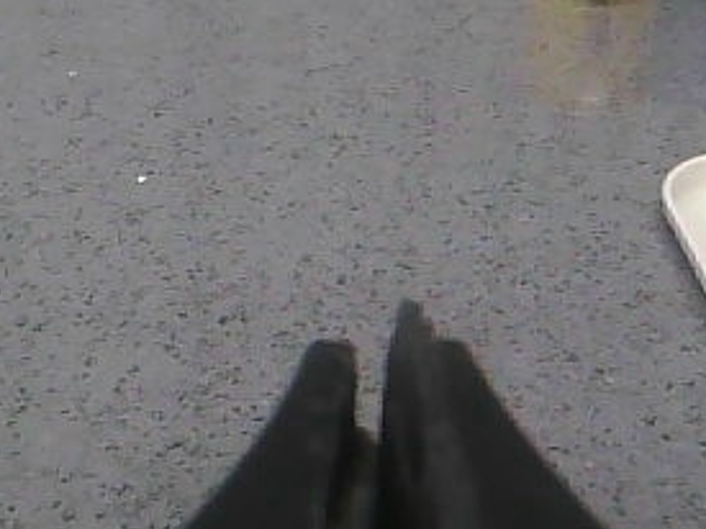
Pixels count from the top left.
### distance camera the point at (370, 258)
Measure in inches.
The camera is 17.7 in from the point at (370, 258).

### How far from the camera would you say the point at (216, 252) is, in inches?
Roughly 17.9 in.

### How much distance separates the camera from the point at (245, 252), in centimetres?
45.3 cm, roughly.

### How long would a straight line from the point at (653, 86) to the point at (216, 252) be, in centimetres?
approx 23.0 cm

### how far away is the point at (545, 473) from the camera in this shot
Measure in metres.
0.095 m, roughly.

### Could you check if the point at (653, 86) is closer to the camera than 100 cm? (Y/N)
Y

